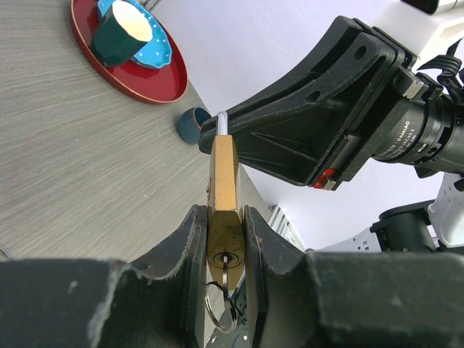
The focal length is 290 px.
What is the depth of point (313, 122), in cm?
17.7
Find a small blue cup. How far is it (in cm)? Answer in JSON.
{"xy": [191, 121], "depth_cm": 66.6}
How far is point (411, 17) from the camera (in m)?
0.157
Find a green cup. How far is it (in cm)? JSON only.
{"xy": [123, 32], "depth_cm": 50.6}
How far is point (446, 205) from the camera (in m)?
0.384
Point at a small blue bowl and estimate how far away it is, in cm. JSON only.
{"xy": [155, 54], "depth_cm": 71.7}
